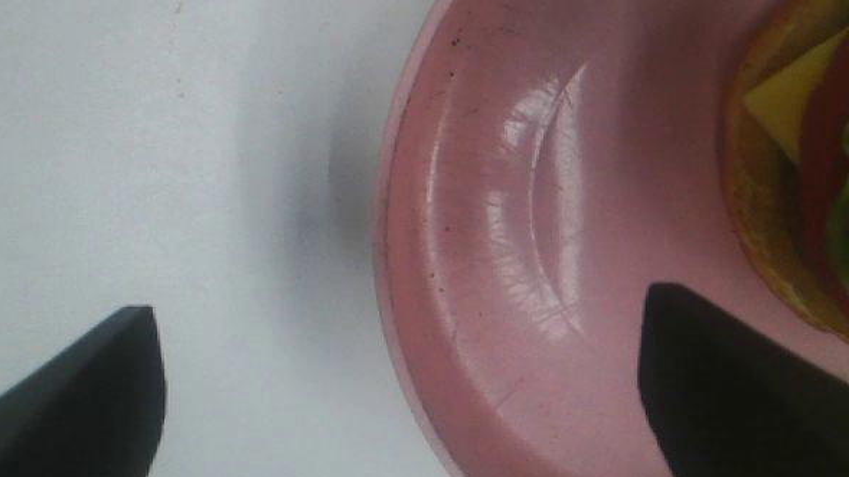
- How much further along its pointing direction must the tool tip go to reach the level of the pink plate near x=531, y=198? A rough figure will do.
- Something like 3 in.
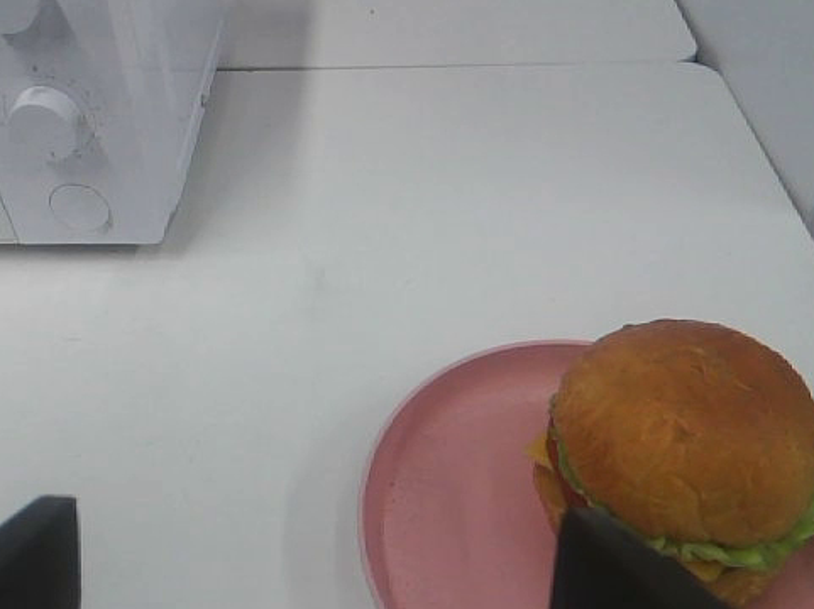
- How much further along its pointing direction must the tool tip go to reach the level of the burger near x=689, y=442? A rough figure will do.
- Something like 7 in.
